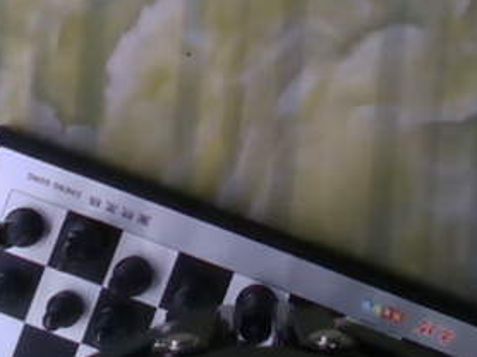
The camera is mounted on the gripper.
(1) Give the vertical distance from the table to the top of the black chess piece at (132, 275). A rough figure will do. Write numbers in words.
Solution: twenty millimetres
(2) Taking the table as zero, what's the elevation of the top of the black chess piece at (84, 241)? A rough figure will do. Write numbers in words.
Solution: twenty millimetres
